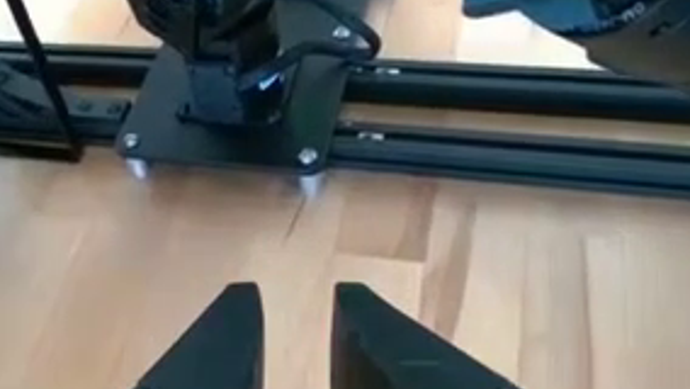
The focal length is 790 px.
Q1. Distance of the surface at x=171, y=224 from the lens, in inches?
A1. 17.4 in.

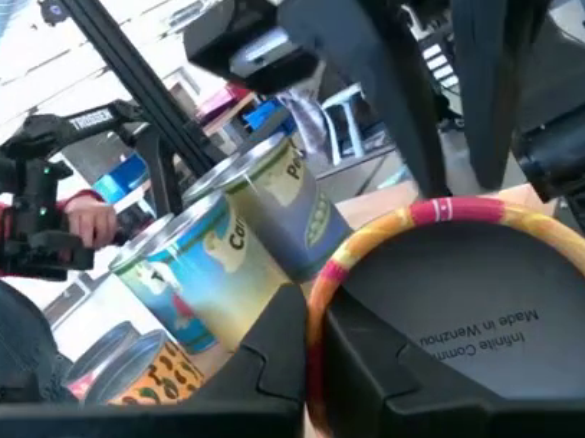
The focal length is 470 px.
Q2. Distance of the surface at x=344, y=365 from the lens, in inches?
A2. 3.0 in.

